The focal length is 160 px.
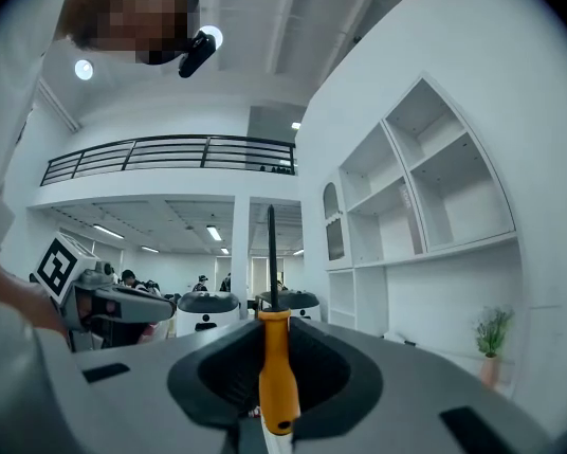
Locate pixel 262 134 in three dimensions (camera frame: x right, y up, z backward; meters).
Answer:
(-0.508, 2.346, -3.780)

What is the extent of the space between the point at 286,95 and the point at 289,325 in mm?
4146

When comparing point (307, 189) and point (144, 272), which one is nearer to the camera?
point (307, 189)

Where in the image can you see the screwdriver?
(277,381)

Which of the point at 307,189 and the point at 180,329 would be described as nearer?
the point at 180,329

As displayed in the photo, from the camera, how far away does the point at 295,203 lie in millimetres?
2459

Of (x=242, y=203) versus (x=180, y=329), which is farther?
(x=242, y=203)

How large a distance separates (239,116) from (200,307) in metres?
3.561

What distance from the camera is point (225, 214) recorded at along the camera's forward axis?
3114 millimetres

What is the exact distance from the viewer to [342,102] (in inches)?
50.35

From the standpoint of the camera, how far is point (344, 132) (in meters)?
1.276

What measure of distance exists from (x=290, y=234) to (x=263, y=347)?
4593 mm

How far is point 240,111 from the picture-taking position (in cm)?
304.5

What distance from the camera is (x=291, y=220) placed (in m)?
3.722

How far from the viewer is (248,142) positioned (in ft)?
8.776

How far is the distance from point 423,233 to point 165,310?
69.5cm

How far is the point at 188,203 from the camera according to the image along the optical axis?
2.577 metres

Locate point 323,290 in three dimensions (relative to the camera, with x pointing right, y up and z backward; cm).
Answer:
(39.9, -62.7, -148.5)
